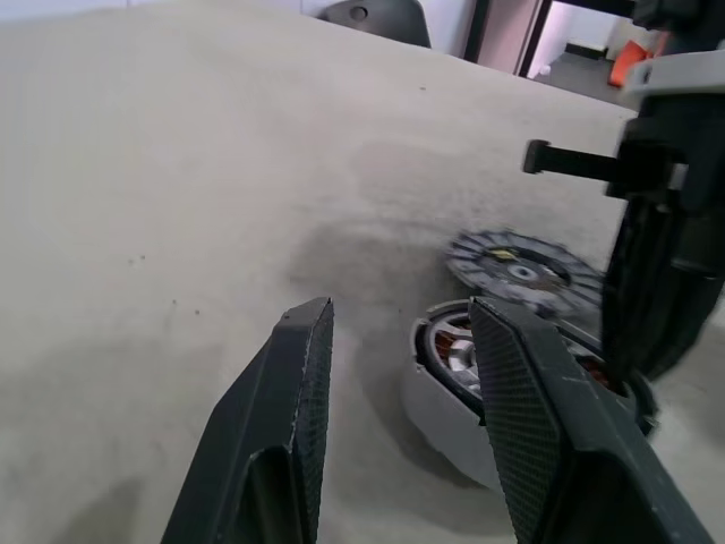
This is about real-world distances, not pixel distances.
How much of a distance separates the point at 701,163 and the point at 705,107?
18 mm

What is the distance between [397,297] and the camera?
9.61 inches

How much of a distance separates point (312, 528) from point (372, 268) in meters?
0.198

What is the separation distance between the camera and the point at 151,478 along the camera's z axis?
15.9 centimetres

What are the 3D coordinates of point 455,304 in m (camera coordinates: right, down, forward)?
(0.046, 0.014, 0.218)

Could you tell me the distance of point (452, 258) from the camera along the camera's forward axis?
0.247 metres

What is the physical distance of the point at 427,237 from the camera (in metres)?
0.294

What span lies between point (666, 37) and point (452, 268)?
0.438 ft

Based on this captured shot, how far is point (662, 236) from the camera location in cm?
15.9

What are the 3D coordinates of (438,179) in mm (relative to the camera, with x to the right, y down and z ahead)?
(61, -77, 360)

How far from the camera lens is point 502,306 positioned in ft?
0.319

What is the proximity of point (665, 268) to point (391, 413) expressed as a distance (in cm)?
11.7

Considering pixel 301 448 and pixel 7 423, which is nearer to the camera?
pixel 301 448

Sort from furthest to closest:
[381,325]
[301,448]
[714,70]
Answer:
[381,325]
[714,70]
[301,448]

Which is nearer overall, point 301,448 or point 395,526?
point 301,448

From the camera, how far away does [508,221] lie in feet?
1.059

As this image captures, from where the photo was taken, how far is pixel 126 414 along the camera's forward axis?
0.578ft
